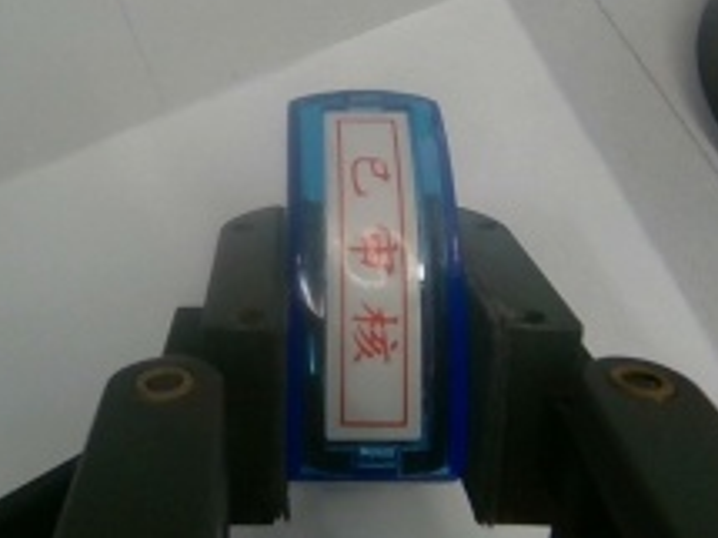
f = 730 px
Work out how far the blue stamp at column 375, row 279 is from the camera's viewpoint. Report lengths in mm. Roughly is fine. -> 88mm
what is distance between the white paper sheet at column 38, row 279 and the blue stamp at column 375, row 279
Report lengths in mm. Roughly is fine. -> 79mm
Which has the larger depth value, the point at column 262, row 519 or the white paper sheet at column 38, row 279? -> The white paper sheet at column 38, row 279
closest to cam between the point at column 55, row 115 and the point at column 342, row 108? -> The point at column 342, row 108
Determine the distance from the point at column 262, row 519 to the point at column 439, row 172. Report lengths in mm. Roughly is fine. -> 46mm
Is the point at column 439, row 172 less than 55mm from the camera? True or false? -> False
